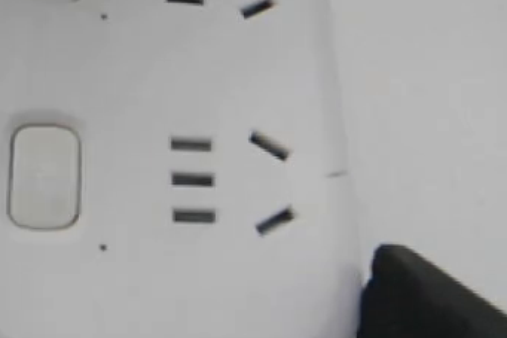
the switch at (43, 174) major axis length: 1.6cm
